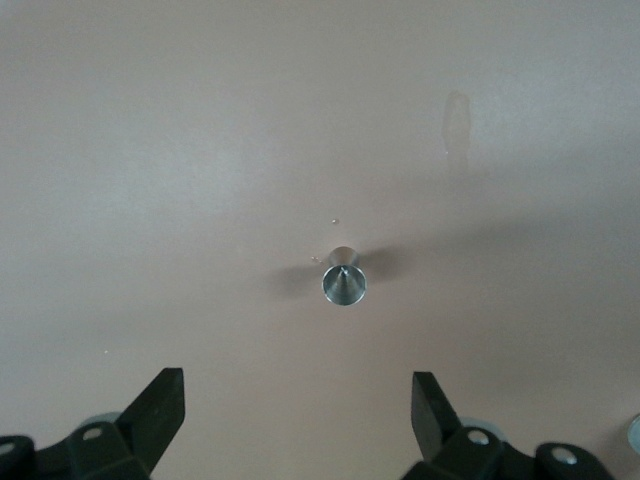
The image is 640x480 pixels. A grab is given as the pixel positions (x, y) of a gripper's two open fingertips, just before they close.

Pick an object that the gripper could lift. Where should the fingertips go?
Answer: [[315, 283], [372, 277]]

